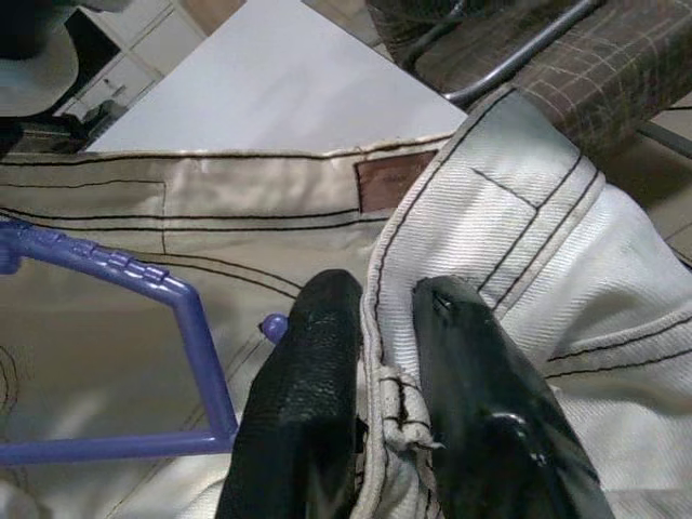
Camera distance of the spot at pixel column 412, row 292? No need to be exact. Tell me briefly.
Around 0.09 meters.
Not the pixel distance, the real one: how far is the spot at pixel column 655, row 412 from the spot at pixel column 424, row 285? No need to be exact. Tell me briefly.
Looks like 0.06 meters.
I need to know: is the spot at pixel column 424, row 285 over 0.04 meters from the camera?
Yes
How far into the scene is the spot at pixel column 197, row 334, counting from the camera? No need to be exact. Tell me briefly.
Looks like 0.11 meters.
